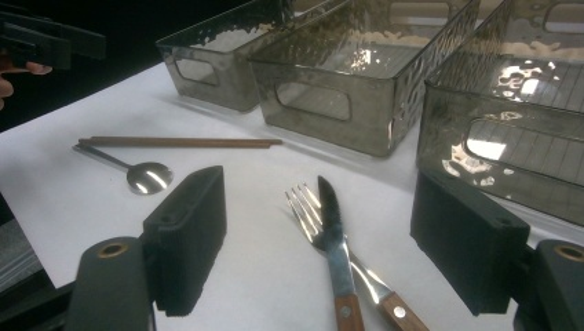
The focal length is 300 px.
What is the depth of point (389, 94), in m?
0.223
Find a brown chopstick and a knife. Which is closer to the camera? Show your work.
Brown chopstick: at (115, 141), depth ≈ 36.5 cm
Knife: at (347, 309), depth ≈ 16.3 cm
Depths: 16.3 < 36.5
Answer: knife
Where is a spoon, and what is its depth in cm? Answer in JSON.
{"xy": [149, 177], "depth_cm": 29.4}
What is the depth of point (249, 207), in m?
0.249
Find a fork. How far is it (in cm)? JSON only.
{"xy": [391, 306], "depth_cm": 15.8}
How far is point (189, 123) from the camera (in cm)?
37.5
